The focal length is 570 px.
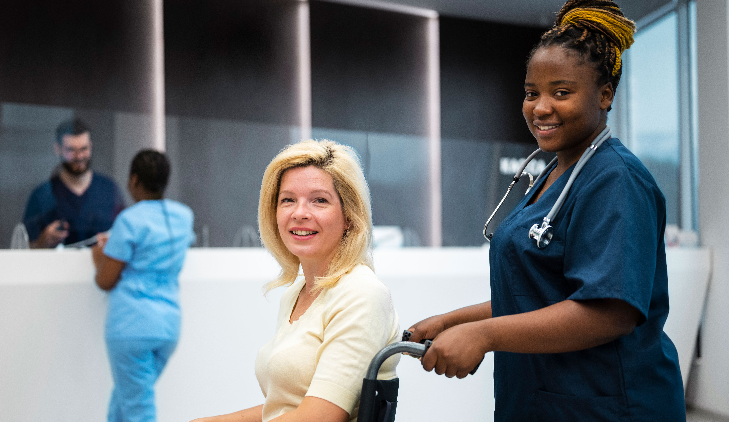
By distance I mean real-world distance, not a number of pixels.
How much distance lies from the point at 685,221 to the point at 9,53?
164 inches

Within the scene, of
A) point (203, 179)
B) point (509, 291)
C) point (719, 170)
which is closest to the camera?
point (509, 291)

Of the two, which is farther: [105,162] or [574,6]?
[105,162]

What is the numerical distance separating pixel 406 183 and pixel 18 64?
2.65m

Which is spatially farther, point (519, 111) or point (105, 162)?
point (519, 111)

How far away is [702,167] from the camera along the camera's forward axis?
10.3ft

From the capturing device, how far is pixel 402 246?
4.20 m

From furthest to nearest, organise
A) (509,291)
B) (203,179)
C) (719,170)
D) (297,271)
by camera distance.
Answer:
1. (203,179)
2. (719,170)
3. (297,271)
4. (509,291)

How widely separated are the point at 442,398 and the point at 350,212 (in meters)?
1.69

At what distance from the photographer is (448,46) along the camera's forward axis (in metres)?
4.48

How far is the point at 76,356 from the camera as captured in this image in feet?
7.36

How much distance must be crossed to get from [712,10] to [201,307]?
303 cm

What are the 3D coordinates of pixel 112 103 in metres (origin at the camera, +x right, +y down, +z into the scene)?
(-1.60, -0.68, 3.58)

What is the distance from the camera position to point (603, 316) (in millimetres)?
810

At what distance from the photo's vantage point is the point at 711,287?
3.10m

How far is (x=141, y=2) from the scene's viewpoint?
12.0ft

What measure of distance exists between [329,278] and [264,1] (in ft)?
10.9

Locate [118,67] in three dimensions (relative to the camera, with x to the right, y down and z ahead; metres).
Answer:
(-1.57, -0.92, 3.59)

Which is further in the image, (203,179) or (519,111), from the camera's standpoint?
(519,111)

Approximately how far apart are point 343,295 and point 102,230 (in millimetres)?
2871

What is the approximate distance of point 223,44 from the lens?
151 inches

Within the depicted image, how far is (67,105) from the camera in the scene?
135 inches

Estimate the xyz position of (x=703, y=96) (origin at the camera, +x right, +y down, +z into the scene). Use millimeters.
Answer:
(1860, -630, 3102)
